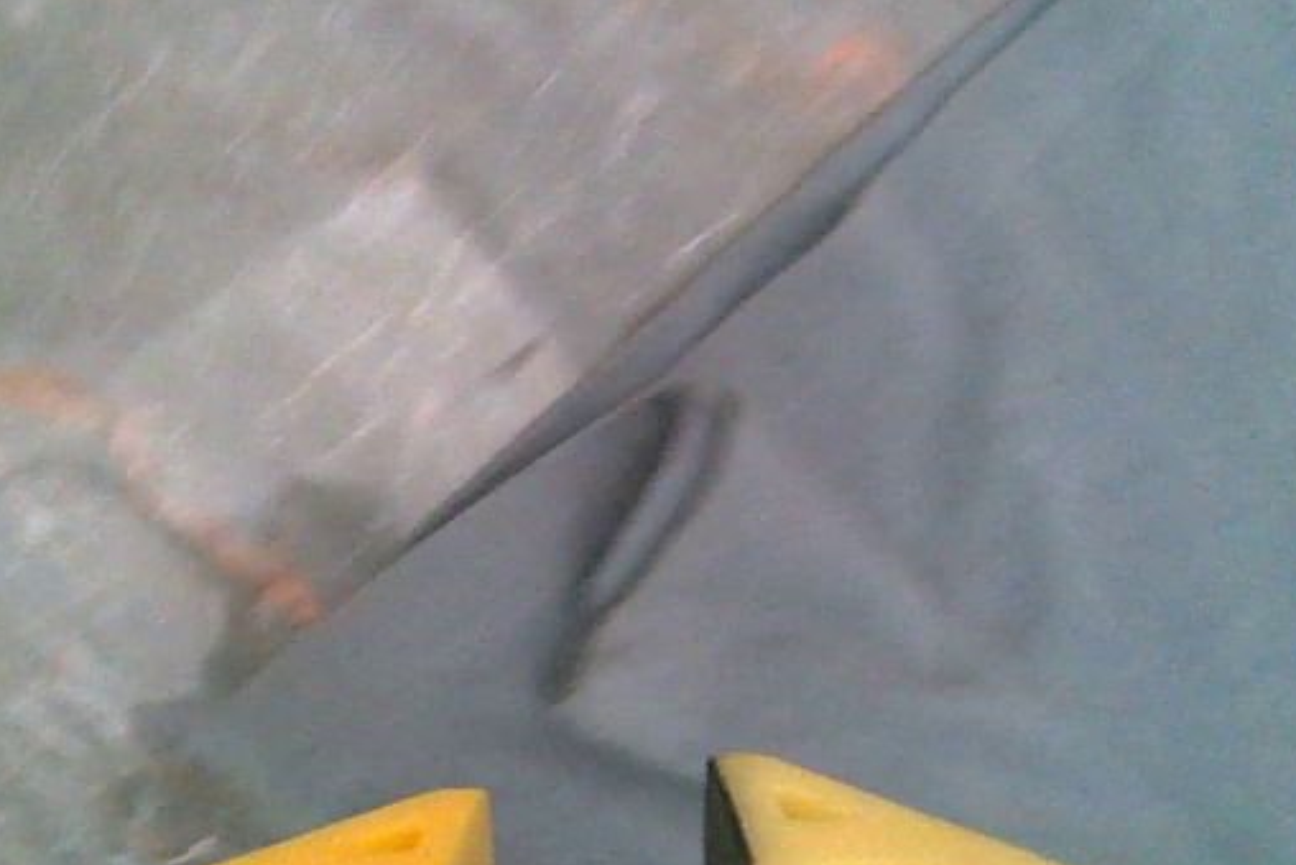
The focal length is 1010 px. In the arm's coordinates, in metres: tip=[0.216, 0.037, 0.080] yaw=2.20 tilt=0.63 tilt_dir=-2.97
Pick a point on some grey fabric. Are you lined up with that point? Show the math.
Grey fabric: at (1042, 554)
Where the gripper would land if lowered straight down: (462, 700)
Gap right in the picture ≈ 0.115 m
Gap up in the picture ≈ 0.022 m
Picture right, in the arm's axes = (cos(yaw), sin(yaw)) = (cos(2.20), sin(2.20)) = (-0.589, 0.808)
Picture up, in the arm's axes = (-sin(yaw), cos(yaw)) = (-0.808, -0.589)
Move = gap right * picture right + gap up * picture up = 0.115 * (-0.589, 0.808) + 0.022 * (-0.808, -0.589) = (-0.086, 0.080) m
Target = tip + move = (0.216, 0.037) + (-0.086, 0.080) = (0.130, 0.117) m
Distance to move = sqrt((-0.086)^2 + 0.080^2) = 0.117 m
Lined up (within 0.02 m)? 0.117 >= 0.02, so no
